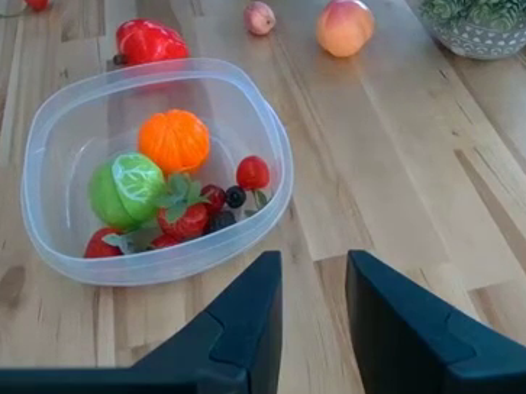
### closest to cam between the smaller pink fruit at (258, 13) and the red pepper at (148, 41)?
The nearer one is the red pepper.

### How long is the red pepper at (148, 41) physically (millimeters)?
Around 54 mm, longest side.

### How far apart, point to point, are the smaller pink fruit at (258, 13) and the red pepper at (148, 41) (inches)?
4.7 in

